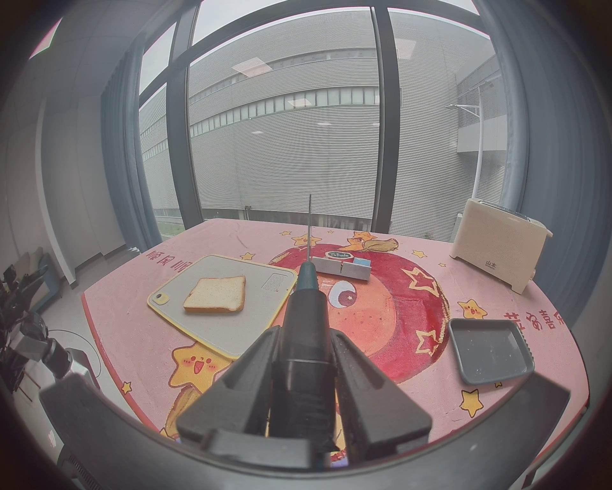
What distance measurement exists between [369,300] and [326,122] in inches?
33.87

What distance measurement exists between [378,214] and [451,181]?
0.418m

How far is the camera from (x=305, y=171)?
88.3 cm

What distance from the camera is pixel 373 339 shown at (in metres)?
0.188

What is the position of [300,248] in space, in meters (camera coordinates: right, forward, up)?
(-0.013, 0.406, -0.010)

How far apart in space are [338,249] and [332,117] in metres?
0.724

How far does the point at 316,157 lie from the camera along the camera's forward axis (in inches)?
32.51

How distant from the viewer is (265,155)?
0.910 metres

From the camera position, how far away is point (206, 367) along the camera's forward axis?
15.0 cm

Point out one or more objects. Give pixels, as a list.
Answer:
- dark square plate (489, 350)

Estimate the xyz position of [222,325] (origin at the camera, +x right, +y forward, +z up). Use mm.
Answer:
(-118, 204, -113)

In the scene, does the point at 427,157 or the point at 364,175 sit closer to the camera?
the point at 427,157

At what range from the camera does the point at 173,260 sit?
360 millimetres

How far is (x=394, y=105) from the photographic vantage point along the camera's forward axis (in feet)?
1.620

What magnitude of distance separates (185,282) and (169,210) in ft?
5.562

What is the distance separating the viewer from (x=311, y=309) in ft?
0.249

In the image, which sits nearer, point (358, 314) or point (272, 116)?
point (358, 314)

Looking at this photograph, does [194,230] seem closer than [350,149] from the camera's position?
Yes
